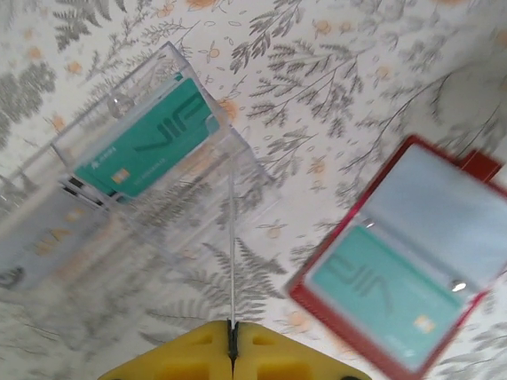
- Can you tell whether the teal credit card near 369,281 is broader than 10 centimetres? Return a boolean.
- false
- Find the distance between the teal credit card near 369,281 and the camera. Round it.
- 24 centimetres
